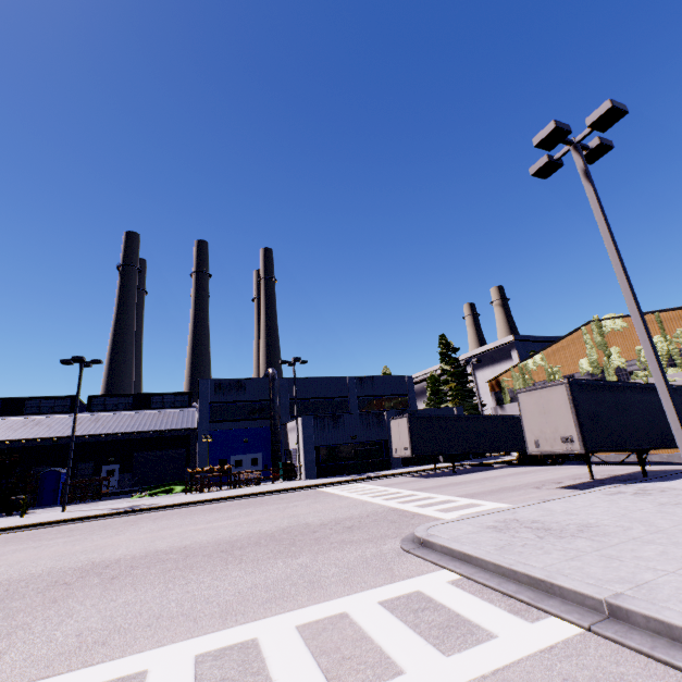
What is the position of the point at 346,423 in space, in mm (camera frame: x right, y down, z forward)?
(473, 7410, 30659)

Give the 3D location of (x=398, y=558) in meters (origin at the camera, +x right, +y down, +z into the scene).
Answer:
(1.30, 4.95, 7.87)

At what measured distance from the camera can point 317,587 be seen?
6.67 meters

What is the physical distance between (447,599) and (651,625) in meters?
2.61

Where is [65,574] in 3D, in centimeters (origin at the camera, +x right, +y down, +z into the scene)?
(-727, 622, 921)

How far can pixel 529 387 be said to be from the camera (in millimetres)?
15536

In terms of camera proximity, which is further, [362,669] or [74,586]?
[74,586]

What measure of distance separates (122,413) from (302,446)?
22.4m

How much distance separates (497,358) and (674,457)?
111 feet

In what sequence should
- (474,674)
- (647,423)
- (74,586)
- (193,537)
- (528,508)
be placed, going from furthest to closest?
(647,423)
(193,537)
(528,508)
(74,586)
(474,674)

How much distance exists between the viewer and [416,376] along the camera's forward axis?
246 ft

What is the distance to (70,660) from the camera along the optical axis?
4.96 metres

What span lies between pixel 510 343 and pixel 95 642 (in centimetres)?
5633

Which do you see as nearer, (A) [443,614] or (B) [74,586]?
(A) [443,614]

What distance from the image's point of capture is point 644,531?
283 inches

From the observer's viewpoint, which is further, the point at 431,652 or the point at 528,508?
the point at 528,508

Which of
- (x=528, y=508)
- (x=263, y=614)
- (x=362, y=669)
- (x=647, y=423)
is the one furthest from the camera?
(x=647, y=423)

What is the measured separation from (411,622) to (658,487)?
1130cm

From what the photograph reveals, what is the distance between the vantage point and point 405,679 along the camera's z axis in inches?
153

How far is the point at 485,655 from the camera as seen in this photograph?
13.6 ft

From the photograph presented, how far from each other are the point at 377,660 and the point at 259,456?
107 ft

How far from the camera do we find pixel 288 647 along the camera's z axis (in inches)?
186

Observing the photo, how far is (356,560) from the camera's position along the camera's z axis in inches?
315
